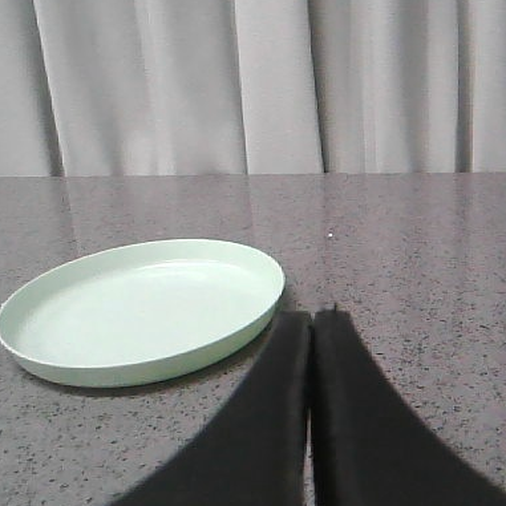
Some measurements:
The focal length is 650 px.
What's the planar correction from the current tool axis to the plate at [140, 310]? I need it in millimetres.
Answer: left: 117 mm, then down: 171 mm
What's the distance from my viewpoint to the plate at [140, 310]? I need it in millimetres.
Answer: approximately 457 mm
